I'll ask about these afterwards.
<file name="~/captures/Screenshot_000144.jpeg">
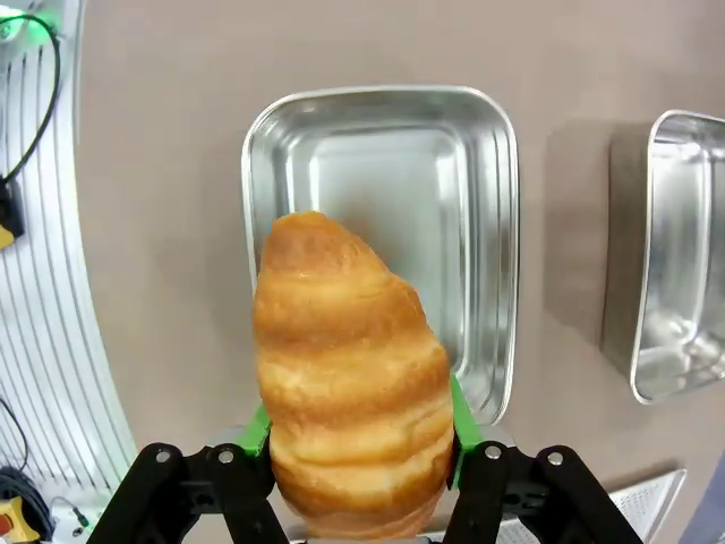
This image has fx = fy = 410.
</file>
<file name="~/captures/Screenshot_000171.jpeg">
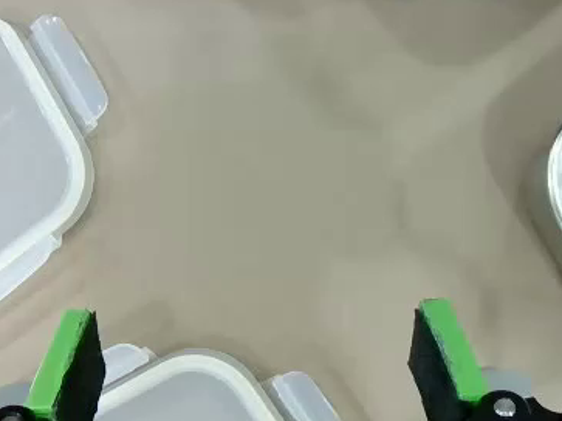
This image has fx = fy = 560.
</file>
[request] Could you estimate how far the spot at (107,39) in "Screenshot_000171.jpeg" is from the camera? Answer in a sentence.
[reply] I'd estimate 26.2 centimeters.
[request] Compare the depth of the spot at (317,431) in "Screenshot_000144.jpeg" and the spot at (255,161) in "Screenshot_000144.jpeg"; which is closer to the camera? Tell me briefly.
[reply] Going with the spot at (317,431) in "Screenshot_000144.jpeg".
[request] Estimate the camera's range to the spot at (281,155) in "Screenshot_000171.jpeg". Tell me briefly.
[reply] About 25.5 centimeters.
